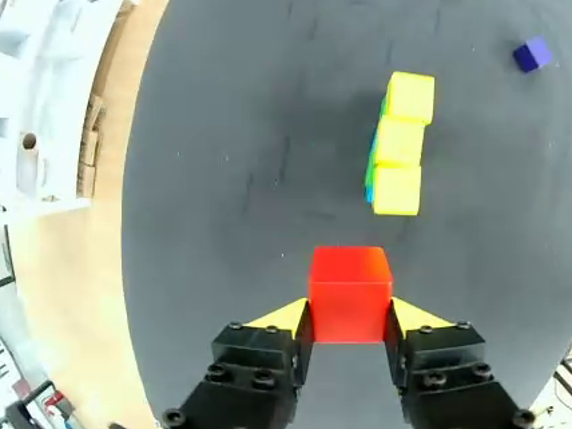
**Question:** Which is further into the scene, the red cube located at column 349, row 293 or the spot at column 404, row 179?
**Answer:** the spot at column 404, row 179

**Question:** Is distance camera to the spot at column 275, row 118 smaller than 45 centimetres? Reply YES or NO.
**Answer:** YES

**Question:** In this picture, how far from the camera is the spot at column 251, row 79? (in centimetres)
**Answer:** 27.4 centimetres

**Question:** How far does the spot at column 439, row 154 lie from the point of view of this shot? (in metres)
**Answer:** 0.242 metres

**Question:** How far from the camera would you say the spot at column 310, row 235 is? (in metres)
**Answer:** 0.286 metres

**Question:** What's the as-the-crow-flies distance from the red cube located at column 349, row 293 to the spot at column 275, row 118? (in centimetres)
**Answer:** 21.9 centimetres

